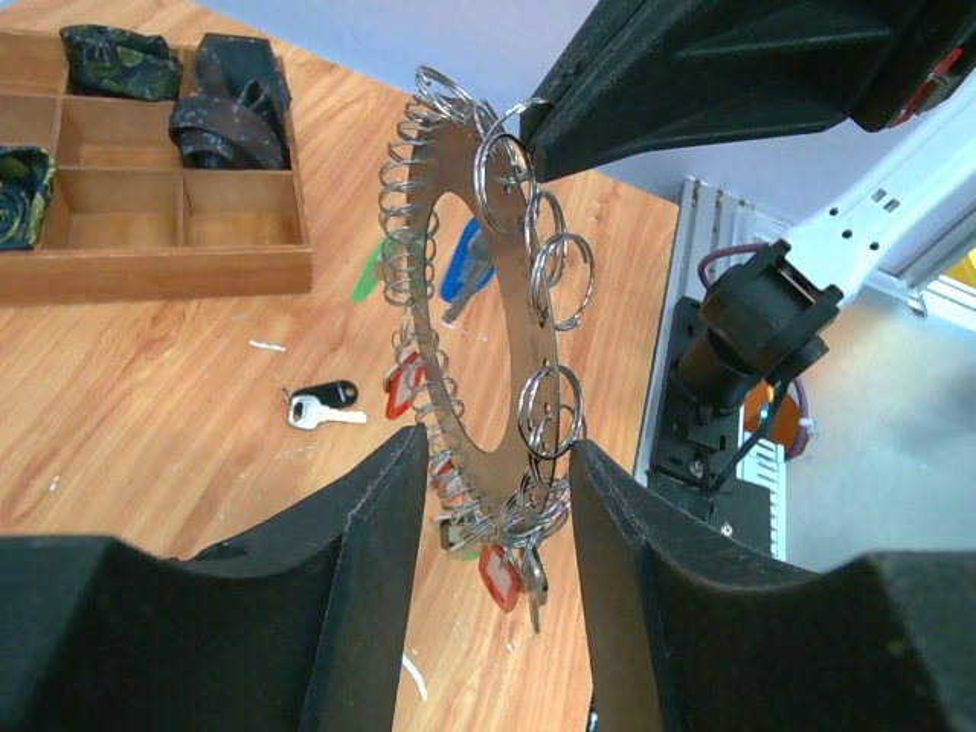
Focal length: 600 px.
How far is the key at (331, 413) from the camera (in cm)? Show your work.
True size ≈ 4.9 cm
Edges: (290, 413), (362, 413)
Apparent size = 362 − 290 = 72 px
Depth = focal length × true size / apparent size = 600 × 4.9 / 72 = 40.8 cm
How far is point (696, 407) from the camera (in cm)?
50.5
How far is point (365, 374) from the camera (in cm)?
45.2
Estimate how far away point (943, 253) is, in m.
0.678
